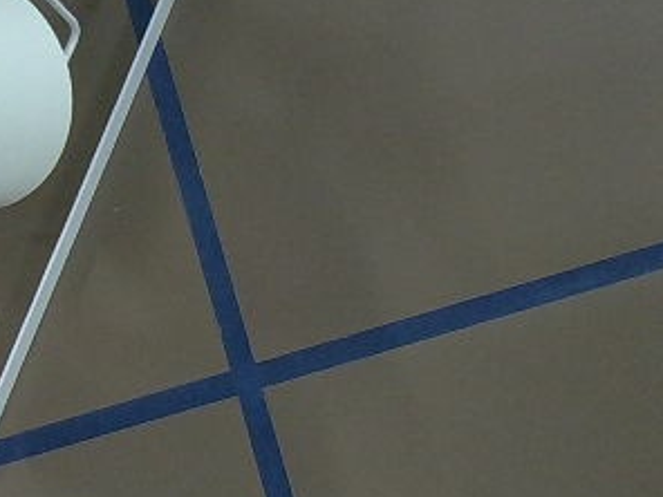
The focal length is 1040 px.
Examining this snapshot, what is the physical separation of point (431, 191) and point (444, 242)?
21mm

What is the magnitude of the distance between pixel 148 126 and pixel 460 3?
0.441ft

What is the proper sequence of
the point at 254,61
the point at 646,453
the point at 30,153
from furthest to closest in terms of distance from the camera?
1. the point at 254,61
2. the point at 646,453
3. the point at 30,153

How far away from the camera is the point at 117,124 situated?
0.418m

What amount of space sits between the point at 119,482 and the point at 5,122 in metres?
0.160

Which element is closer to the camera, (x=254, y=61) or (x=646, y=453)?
(x=646, y=453)

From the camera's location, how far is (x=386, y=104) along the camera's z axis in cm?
41.7

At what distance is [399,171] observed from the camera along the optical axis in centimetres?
41.3

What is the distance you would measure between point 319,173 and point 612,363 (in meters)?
0.135

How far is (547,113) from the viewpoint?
415mm

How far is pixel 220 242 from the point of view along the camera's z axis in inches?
16.18

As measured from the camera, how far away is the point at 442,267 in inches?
16.02

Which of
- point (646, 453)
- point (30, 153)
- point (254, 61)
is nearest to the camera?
point (30, 153)

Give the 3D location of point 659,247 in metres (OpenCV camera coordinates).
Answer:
(0.127, 0.000, 0.406)

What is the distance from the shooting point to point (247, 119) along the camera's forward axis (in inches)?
16.46

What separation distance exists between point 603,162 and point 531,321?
6.9 cm

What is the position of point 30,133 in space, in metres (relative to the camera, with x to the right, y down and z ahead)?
(-0.091, -0.035, 0.313)

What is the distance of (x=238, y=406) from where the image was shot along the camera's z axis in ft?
1.316

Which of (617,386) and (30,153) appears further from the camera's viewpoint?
(617,386)

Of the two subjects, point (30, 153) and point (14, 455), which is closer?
point (30, 153)

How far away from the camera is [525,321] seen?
0.403 m

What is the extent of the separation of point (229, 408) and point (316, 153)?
0.106 m

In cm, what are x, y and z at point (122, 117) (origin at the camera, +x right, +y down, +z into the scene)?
(-8.4, -5.3, 41.8)
